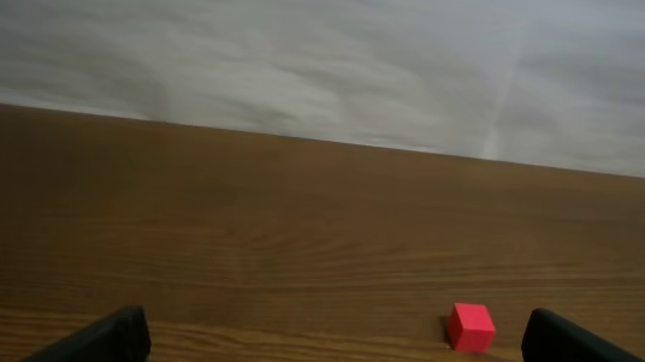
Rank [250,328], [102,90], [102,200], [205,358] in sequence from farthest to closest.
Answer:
[102,90] → [102,200] → [250,328] → [205,358]

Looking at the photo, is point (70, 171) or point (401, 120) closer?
point (70, 171)

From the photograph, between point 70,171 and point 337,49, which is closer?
point 70,171

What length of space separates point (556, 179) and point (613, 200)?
81 mm

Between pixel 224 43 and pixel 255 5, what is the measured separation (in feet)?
0.24

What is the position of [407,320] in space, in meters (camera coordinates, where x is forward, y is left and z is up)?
(0.328, -0.072, -0.119)

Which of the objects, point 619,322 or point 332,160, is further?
point 332,160

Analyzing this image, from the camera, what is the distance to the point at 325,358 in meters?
0.29

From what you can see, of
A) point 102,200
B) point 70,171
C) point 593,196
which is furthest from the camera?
point 593,196

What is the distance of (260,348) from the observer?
0.29m

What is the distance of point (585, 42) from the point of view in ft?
1.83

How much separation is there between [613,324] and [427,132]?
37.1 centimetres

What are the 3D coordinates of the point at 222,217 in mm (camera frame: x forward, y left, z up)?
(431, 110, -40)

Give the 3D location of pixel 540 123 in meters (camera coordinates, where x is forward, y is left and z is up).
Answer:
(0.621, -0.353, 0.093)

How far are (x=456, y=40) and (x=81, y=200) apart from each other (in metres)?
0.53

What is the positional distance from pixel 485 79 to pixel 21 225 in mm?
615

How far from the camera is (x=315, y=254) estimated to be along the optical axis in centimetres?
39.2

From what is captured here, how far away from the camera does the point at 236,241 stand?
39.7cm

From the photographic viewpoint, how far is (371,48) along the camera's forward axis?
0.58 meters

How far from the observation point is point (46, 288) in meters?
0.32

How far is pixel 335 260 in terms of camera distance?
38.8 centimetres

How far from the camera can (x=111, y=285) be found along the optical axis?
328mm

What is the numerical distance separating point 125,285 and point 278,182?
23.0 centimetres
